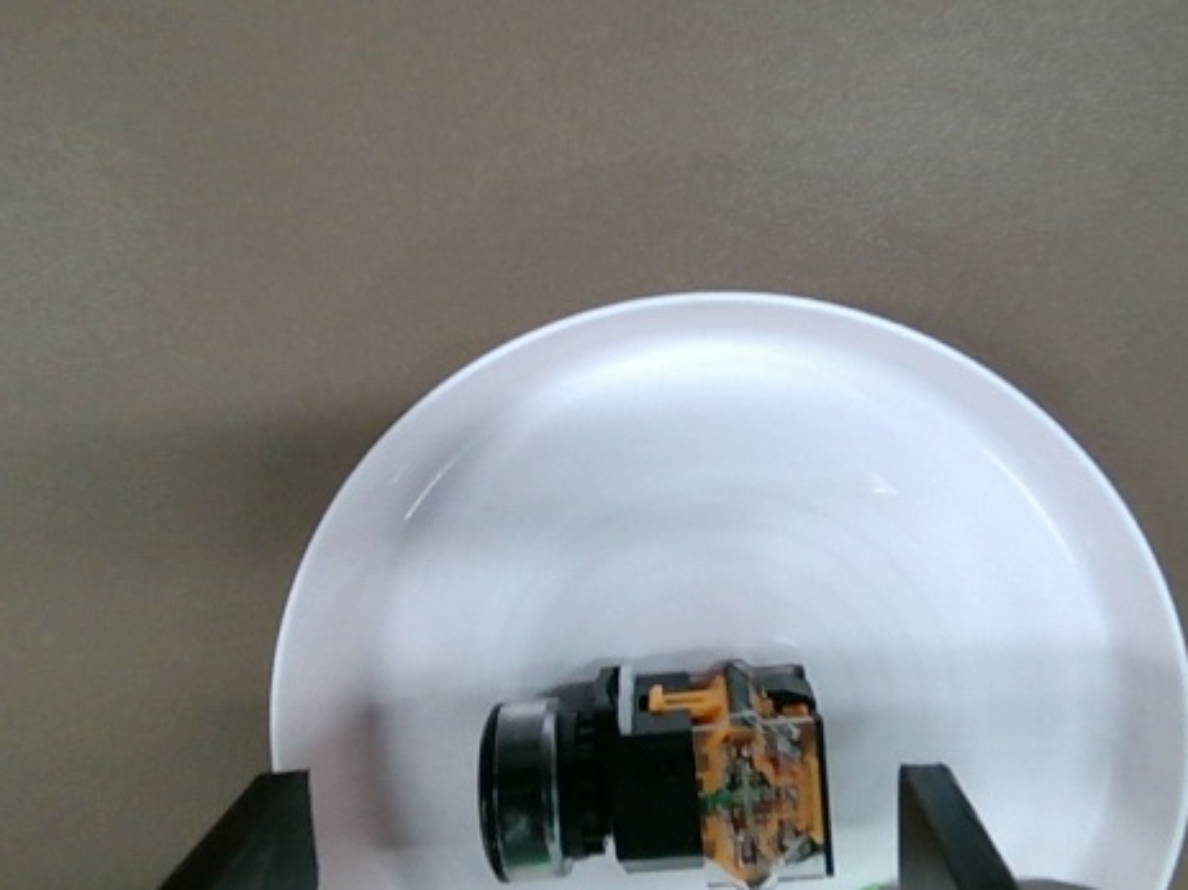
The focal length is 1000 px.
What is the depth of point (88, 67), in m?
0.21
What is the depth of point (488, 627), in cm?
21.4
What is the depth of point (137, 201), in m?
0.21
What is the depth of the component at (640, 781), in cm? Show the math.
Actual size ≈ 6.5 cm
Opposite edges: (482, 788), (825, 773)
Size in pixels = √((825 − 482)² + (788 − 773)²) = 343 px
Depth = focal length × actual size ÷ size in pixels = 1000 × 6.5 ÷ 343 = 19.0 cm
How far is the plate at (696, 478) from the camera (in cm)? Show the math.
Actual size ≈ 18.0 cm
Opposite edges: (272, 748), (1149, 556)
Size in pixels = √((1149 − 272)² + (748 − 556)²) = 898 px
Depth = focal length × actual size ÷ size in pixels = 1000 × 18.0 ÷ 898 = 20.0 cm
